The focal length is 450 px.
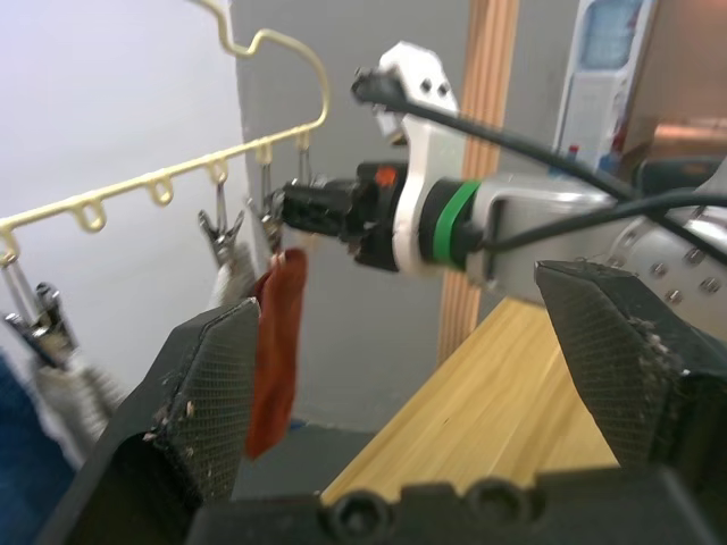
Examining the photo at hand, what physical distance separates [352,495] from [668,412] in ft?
0.151

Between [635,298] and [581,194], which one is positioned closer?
[635,298]

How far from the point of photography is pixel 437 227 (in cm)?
21.7

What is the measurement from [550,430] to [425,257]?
261 mm

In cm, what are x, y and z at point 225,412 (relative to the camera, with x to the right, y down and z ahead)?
(-2.5, 2.5, 8.0)

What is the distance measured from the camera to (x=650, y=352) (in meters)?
0.065

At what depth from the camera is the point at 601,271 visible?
87 millimetres

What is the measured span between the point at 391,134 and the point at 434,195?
0.148 feet

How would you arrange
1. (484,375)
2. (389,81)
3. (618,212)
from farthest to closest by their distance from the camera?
(484,375)
(389,81)
(618,212)

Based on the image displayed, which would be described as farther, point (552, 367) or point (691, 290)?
point (552, 367)

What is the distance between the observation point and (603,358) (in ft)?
0.258

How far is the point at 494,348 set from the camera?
19.96 inches

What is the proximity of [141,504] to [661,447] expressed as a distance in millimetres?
76

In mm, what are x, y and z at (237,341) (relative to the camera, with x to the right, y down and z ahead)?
(-26, 14, 92)

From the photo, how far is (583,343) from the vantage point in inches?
3.40

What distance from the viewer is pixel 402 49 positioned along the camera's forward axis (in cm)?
21.9

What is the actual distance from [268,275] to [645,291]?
0.213 metres

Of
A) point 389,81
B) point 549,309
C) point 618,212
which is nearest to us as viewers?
point 549,309

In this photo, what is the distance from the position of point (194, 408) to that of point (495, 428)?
37.4cm

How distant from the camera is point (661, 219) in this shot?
0.487ft

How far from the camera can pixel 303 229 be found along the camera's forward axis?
25.9 cm

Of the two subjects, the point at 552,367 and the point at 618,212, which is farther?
the point at 552,367

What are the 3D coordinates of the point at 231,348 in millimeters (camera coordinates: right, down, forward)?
(-26, 15, 88)
